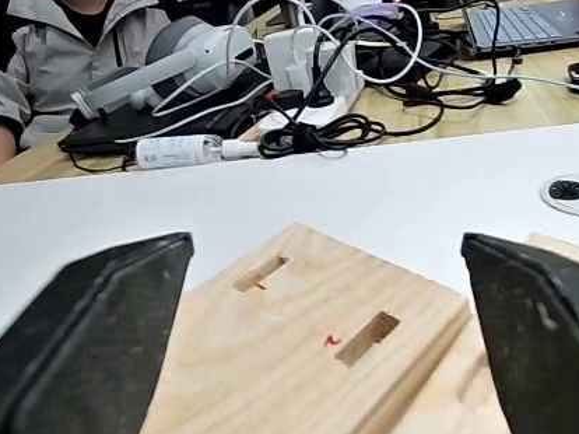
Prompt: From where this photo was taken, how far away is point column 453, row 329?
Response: 204 mm from the camera.

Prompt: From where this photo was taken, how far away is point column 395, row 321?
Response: 213 mm from the camera.

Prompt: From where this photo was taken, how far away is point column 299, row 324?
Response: 225 mm from the camera.

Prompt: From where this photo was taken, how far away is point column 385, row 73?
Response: 634 mm from the camera.

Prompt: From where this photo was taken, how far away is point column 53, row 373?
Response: 56 mm from the camera.

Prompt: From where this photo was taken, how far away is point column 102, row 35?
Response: 936 mm from the camera.

